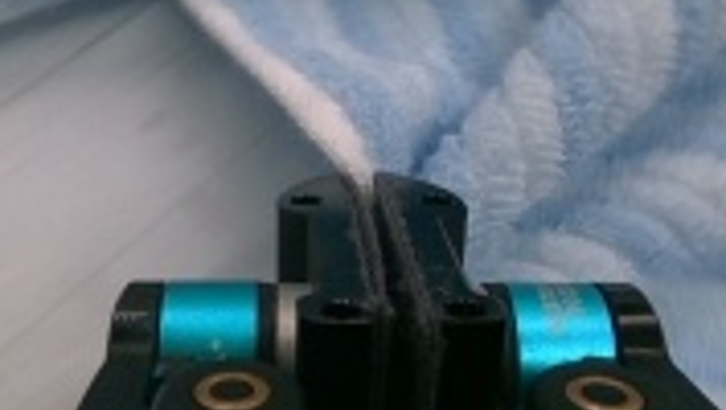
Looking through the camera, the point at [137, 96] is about 14.1cm away.
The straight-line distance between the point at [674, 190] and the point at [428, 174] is 3.5cm.
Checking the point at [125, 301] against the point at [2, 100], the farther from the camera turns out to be the point at [2, 100].
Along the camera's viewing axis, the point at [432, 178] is 11.8cm out.
